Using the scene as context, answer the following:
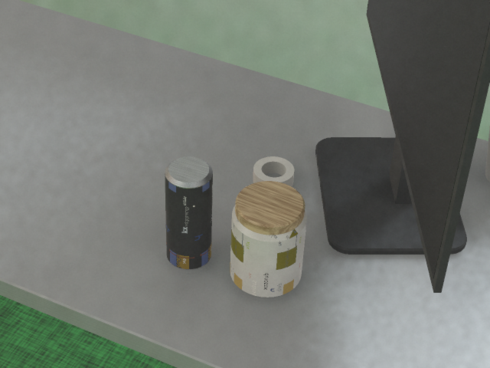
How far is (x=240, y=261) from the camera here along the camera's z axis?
3.741ft

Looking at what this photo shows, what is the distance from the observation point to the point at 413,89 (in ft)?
3.719

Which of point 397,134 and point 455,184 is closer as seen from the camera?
point 455,184

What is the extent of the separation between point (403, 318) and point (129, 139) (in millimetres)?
457

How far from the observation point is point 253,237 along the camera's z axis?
1104mm

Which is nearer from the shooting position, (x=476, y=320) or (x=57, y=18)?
(x=476, y=320)

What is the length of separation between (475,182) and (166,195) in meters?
0.438

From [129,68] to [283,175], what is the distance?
1.117 feet

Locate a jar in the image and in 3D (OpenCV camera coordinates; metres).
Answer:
(267, 238), at (0.024, 0.059, 1.101)

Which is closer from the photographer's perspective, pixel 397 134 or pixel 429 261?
pixel 429 261

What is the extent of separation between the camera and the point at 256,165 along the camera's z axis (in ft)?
4.312

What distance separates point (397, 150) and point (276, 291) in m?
0.252

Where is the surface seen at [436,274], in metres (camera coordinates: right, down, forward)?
(0.192, 0.091, 1.026)

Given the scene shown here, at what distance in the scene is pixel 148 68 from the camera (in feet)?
4.948

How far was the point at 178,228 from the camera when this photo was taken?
114.9 cm

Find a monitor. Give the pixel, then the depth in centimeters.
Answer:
(429, 130), 105.5 centimeters

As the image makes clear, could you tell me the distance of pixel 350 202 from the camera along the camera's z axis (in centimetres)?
128.1

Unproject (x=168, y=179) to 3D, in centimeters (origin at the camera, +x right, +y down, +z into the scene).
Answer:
(-8.3, -0.5, 111.5)

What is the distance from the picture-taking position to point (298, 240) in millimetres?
1121
